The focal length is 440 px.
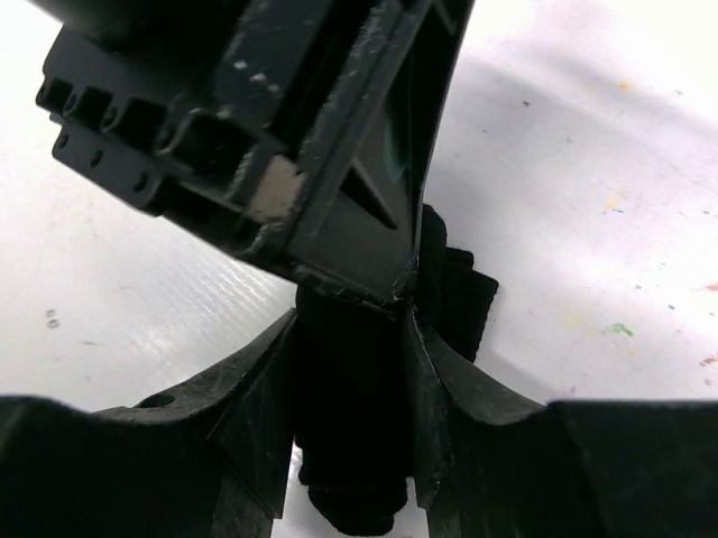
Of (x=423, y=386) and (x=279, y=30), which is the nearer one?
(x=279, y=30)

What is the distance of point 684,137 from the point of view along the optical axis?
17.9 centimetres

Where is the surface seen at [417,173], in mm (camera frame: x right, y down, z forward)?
(13, -24, 115)

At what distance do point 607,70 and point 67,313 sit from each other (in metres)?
0.255

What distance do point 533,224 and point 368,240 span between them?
95mm

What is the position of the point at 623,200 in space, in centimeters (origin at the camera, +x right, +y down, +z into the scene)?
(10.1, -2.6, 17.4)

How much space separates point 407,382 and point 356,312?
0.026 meters

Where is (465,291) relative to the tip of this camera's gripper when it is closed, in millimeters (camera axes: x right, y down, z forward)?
(39, -10, 5)

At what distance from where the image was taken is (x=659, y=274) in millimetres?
164

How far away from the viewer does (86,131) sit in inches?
3.11

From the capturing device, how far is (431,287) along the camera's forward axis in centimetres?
14.2

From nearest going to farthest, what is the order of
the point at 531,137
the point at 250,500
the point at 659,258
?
the point at 250,500, the point at 659,258, the point at 531,137

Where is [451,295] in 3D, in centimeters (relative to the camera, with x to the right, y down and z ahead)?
(2.9, 1.0, 15.1)

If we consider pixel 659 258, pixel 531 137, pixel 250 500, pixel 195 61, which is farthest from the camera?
pixel 531 137

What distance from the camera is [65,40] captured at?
0.085m

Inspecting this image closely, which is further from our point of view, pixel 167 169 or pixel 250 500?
pixel 250 500

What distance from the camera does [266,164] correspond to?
0.060 meters

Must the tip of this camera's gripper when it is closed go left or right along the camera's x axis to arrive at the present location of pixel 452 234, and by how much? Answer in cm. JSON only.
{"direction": "right", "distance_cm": 3.9}

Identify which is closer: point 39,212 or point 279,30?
point 279,30

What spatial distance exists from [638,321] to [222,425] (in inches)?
6.00

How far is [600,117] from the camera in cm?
18.5

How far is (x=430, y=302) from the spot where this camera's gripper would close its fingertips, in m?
0.027

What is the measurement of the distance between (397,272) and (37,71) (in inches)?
9.06

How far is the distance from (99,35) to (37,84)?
8.27 inches

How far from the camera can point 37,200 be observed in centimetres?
20.2

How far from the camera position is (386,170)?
10.3 centimetres

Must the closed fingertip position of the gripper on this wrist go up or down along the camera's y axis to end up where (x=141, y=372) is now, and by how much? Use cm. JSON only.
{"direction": "down", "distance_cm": 2.3}
